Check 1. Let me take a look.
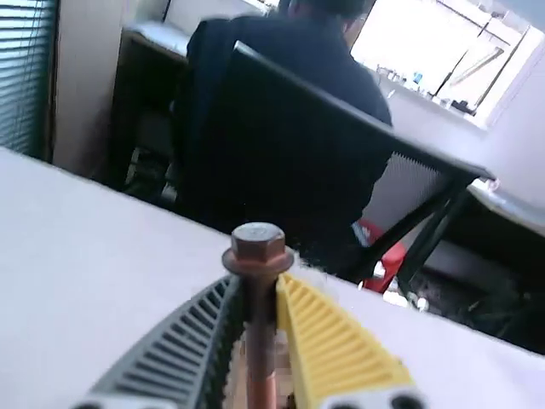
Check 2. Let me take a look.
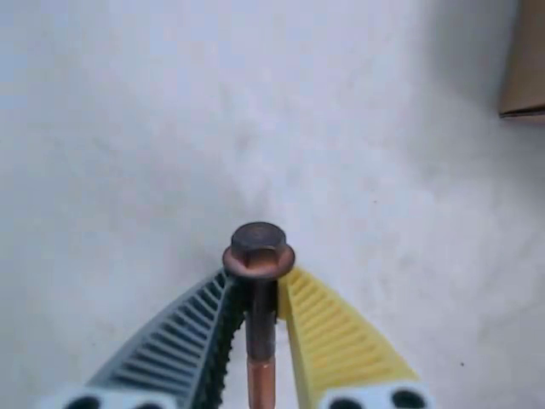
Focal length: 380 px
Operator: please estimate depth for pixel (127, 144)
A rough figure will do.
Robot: 16 cm
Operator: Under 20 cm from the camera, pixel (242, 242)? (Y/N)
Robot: Y
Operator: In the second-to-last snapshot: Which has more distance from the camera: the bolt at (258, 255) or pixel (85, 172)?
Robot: pixel (85, 172)
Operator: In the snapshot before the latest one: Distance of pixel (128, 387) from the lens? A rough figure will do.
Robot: 8 cm
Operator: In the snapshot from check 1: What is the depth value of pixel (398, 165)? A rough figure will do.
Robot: 61 cm
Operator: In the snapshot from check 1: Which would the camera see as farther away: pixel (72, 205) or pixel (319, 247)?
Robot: pixel (319, 247)
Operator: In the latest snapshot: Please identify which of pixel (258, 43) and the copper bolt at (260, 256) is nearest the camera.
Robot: the copper bolt at (260, 256)
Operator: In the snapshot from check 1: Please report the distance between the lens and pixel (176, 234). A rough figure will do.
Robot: 43 cm
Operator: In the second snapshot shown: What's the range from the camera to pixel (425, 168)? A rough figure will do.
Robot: 15 cm
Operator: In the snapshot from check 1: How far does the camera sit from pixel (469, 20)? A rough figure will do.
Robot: 186 cm
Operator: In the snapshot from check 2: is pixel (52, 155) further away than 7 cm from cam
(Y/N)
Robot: Y
